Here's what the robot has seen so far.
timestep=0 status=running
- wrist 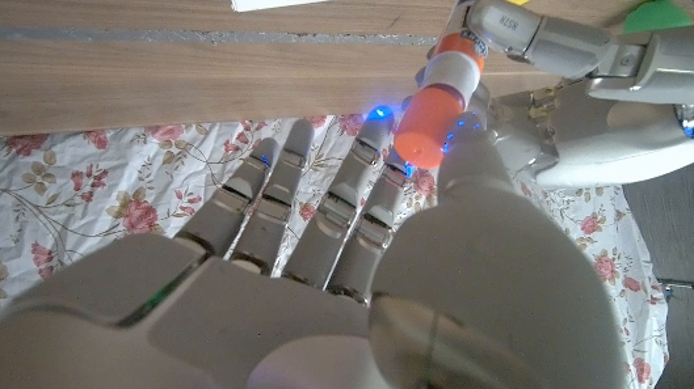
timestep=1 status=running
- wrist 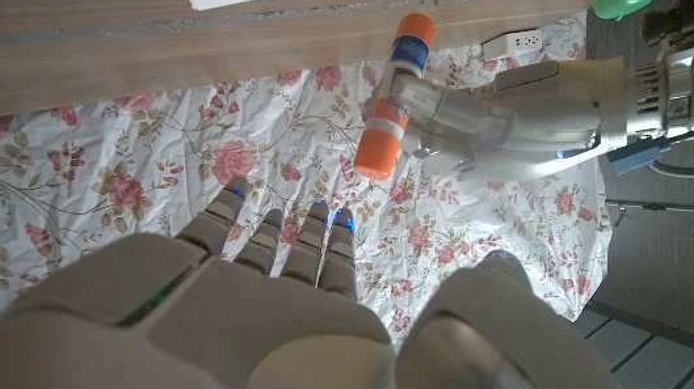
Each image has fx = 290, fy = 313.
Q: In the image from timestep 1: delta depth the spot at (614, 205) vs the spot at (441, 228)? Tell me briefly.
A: Roughly 991 millimeters.
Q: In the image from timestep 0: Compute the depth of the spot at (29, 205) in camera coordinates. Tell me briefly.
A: Roughly 436 millimeters.
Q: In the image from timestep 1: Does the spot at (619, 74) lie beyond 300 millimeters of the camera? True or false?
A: False
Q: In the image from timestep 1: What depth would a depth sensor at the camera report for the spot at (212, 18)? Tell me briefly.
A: 313 millimeters or so.
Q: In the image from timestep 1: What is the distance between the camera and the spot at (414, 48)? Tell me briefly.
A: 191 millimeters from the camera.
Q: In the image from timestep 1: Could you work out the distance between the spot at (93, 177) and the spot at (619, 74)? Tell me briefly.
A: About 681 millimeters.
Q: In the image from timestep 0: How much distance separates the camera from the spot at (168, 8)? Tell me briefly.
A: Approximately 264 millimeters.
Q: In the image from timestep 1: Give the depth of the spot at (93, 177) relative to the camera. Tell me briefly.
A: Roughly 483 millimeters.
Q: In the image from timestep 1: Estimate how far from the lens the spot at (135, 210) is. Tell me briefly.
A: I'd estimate 512 millimeters.
